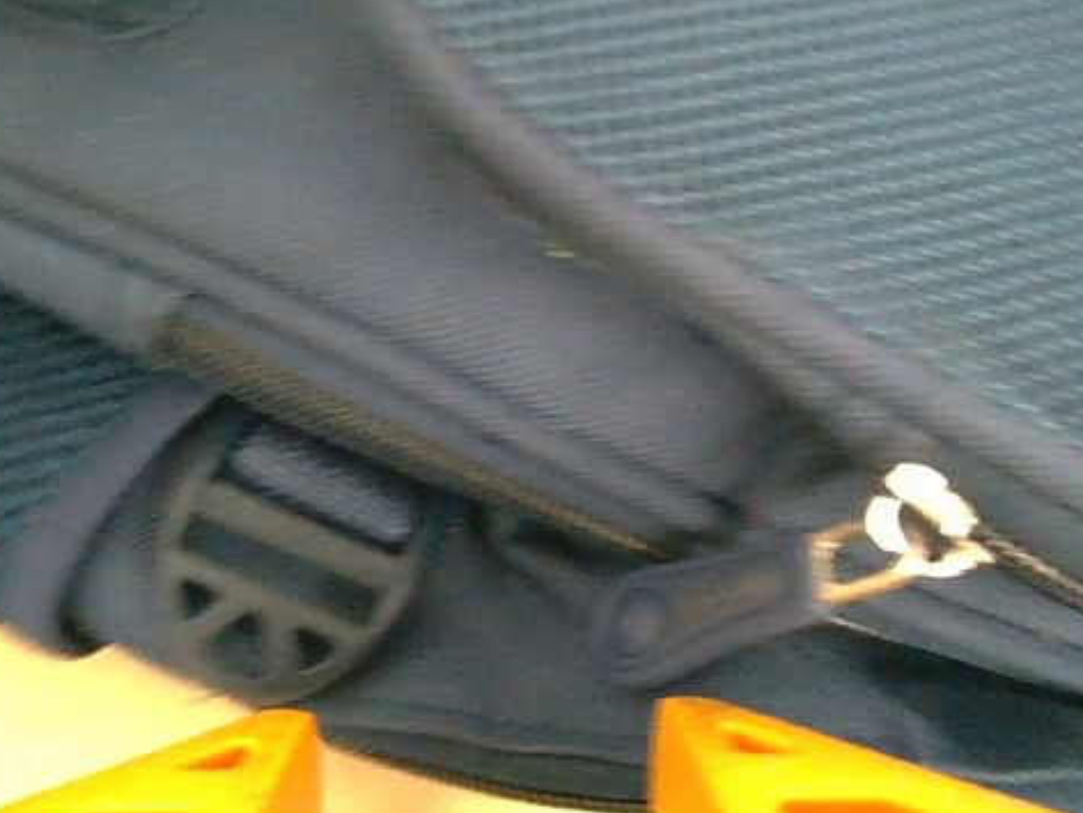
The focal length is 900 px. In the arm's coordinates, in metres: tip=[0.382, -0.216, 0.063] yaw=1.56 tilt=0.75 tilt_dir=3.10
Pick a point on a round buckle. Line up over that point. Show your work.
Round buckle: at (281, 563)
Where the gripper would land: (488, 745)
Offset right in the picture ~ -0.026 m
Offset up in the picture ~ 0.022 m
Picture right, in the arm's axes = (cos(yaw), sin(yaw)) = (cos(1.56), sin(1.56)) = (0.011, 1.000)
Picture up, in the arm's axes = (-sin(yaw), cos(yaw)) = (-1.000, 0.011)
Move = offset right * picture right + offset up * picture up = -0.026 * (0.011, 1.000) + 0.022 * (-1.000, 0.011) = (-0.022, -0.026) m
New position = tip + move = (0.382, -0.216) + (-0.022, -0.026) = (0.360, -0.242) m
Distance to move = sqrt((-0.022)**2 + (-0.026)**2) = 0.034 m
Lined up before the move (within 0.02 m)? 0.034 >= 0.02, so no
